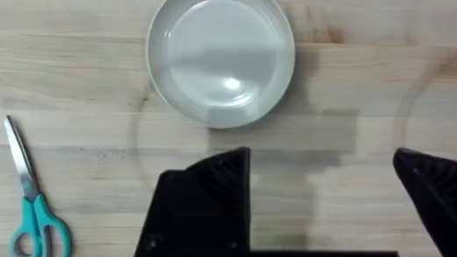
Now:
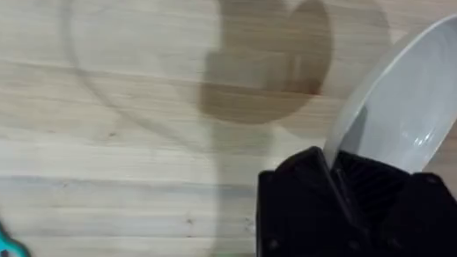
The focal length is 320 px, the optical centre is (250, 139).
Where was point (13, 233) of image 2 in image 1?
[57, 209]
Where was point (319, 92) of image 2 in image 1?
[343, 41]
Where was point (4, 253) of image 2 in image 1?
[48, 228]
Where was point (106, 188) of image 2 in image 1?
[141, 157]
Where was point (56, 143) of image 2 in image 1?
[96, 111]
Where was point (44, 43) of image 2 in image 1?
[87, 16]
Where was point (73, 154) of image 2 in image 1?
[111, 122]
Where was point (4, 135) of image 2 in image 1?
[53, 106]
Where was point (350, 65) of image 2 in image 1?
[373, 9]
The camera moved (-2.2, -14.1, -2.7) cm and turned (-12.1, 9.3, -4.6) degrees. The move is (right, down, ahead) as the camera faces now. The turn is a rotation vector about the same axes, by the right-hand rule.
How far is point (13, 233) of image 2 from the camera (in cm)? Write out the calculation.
Same point in image 1: (57, 209)
Lens distortion: small
With the camera's turn undone = (57, 209) rotated by (12.1, -9.3, 4.6) degrees = (-20, 125)
Disparity in y = 125 − 233 = -108 px
Pixels from centre = 125 − 139 = -14 px
Depth = (focal length × move down − pixels from centre × move ahead) ÷ disparity = (320 × (-14.1) − (-14) × (-2.7)) ÷ (-108) = (-4512 − 37.8) ÷ (-108) = -4549.8 ÷ (-108) = 42.1 cm
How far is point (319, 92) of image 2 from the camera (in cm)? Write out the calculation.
Same point in image 1: (343, 41)
Lens distortion: small
With the camera's turn undone = (343, 41) rotated by (12.1, -9.3, 4.6) degrees = (305, -28)
Disparity in y = -28 − 92 = -120 px
Pixels from centre = -28 − 139 = -167 px
Depth = (focal length × move down − pixels from centre × move ahead) ÷ disparity = (320 × (-14.1) − (-167) × (-2.7)) ÷ (-120) = (-4512 − 450.9) ÷ (-120) = -4962.9 ÷ (-120) = 41.4 cm
